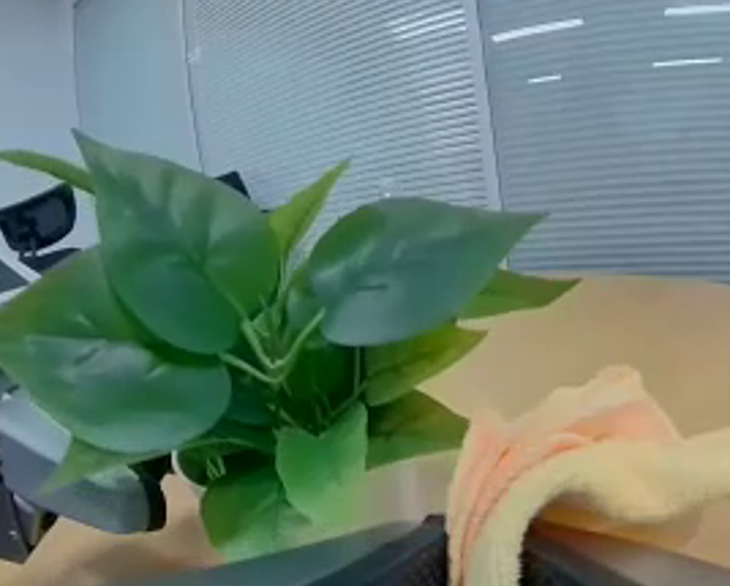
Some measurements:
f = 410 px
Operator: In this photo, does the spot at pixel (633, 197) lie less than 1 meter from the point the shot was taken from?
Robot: yes
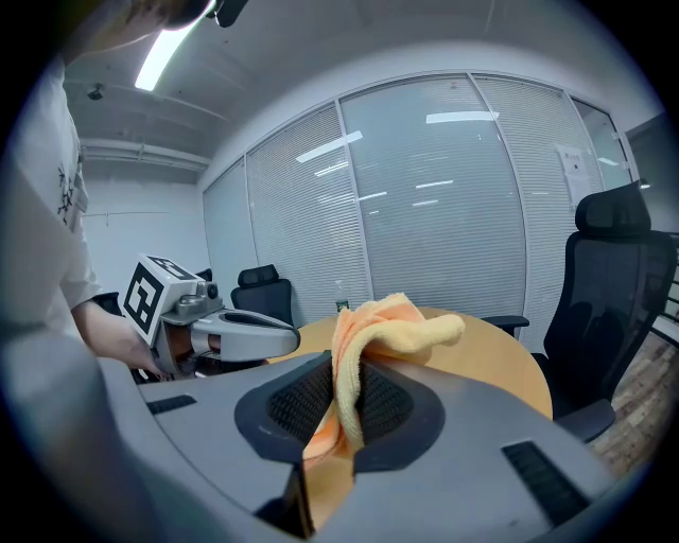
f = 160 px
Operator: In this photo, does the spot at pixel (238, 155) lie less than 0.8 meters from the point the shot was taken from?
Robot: no
